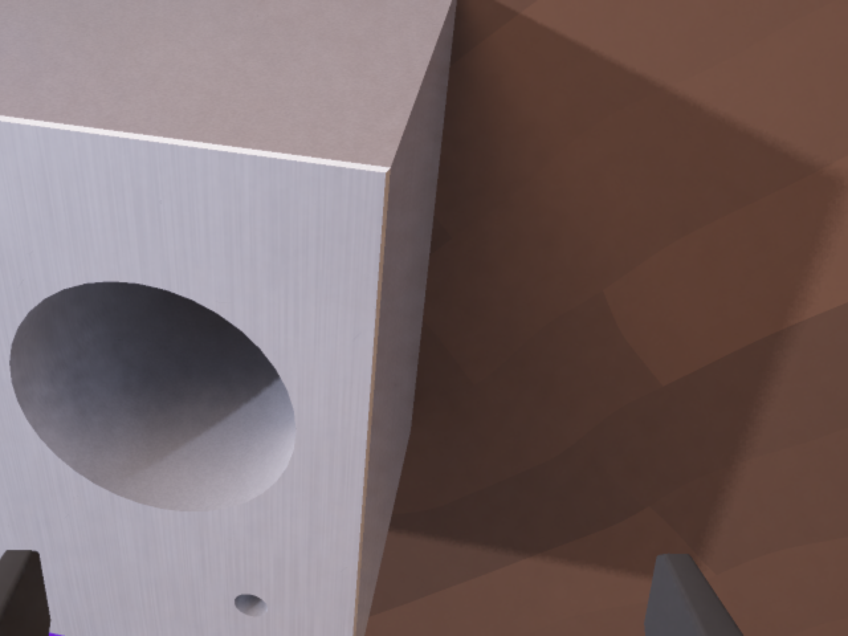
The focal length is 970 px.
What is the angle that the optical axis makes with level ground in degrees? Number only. 54
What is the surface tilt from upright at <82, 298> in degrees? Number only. 0
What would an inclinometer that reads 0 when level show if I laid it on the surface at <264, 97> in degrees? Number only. 90
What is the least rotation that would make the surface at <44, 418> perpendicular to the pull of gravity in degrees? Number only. 90
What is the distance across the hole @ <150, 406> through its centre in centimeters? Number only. 5
